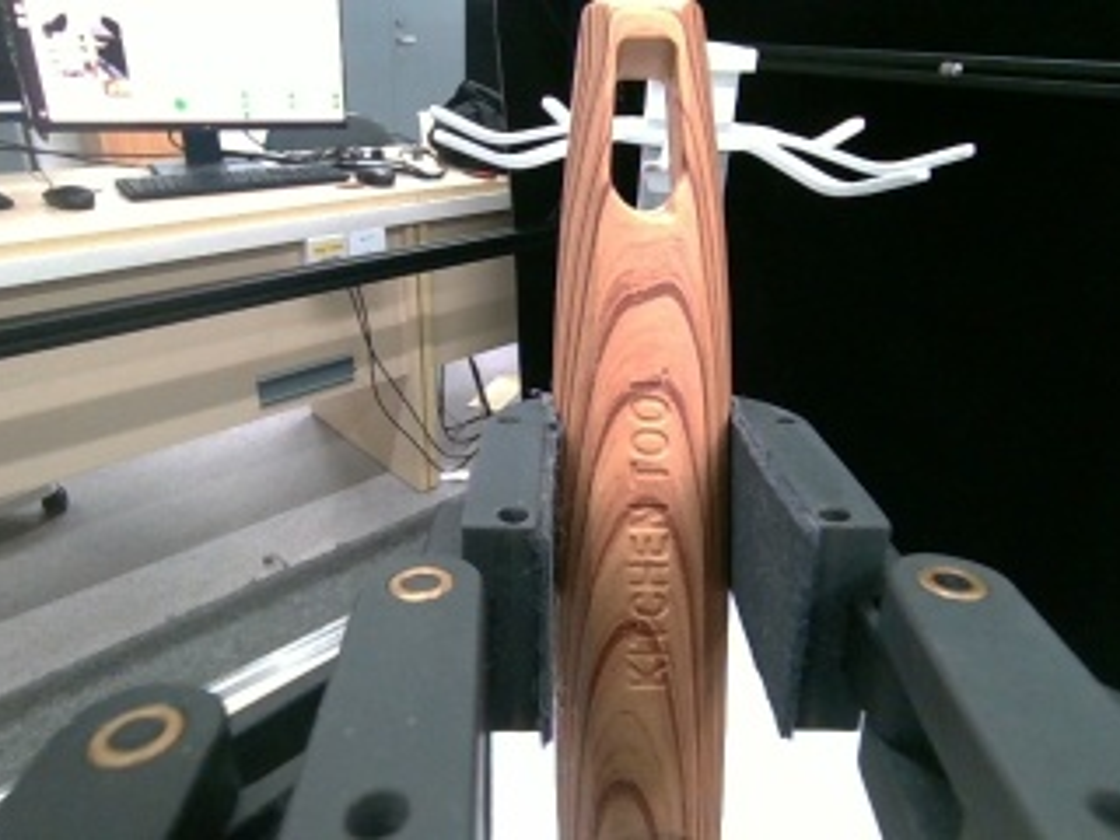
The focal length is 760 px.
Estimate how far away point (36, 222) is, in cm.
126.9
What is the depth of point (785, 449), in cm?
9.1
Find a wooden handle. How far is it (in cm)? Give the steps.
Location: (642, 456)
Edge pixels: (561, 420), (726, 420)
Size in pixels = 726 − 561 = 165 px
Real size ≈ 2.1 cm
Distance from the camera = focal length × real size / size in pixels = 760 × 2.1 / 165 = 9.7 cm
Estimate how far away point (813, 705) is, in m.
0.081
